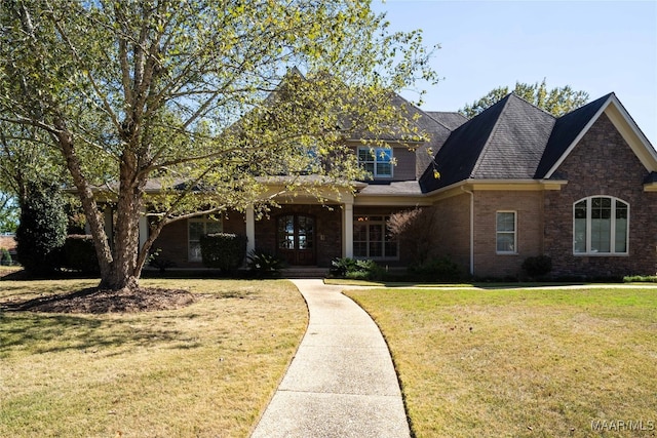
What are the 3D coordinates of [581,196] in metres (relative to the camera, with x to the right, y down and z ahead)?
(9.24, -0.82, 15.06)

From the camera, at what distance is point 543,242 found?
15023 mm

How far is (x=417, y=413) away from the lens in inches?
149

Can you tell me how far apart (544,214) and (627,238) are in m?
3.33

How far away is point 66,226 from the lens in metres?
15.6

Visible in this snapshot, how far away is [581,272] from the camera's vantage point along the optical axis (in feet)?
49.4

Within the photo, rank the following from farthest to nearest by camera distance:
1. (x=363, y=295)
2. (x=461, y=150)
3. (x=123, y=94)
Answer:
(x=461, y=150)
(x=363, y=295)
(x=123, y=94)

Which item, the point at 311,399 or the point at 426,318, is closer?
the point at 311,399

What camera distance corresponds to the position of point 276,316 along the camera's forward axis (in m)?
7.96

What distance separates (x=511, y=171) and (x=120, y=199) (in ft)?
41.8

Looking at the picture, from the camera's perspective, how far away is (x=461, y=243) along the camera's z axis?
629 inches

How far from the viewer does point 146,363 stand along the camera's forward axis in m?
5.06

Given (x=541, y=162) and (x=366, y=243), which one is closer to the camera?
(x=541, y=162)

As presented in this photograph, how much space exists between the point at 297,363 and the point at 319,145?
4.46 meters

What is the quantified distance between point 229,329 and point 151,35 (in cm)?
601

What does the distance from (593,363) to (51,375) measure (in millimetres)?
6390

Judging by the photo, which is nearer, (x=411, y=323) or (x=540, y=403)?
(x=540, y=403)

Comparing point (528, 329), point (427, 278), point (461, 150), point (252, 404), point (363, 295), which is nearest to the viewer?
point (252, 404)

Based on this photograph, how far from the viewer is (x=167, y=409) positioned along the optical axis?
3.80 m

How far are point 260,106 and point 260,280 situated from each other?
7858 millimetres

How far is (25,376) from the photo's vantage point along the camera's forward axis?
182 inches

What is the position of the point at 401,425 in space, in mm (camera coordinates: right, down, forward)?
(644, 1811, 3621)

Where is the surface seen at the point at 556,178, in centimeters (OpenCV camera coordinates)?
(817, -143, 1477)
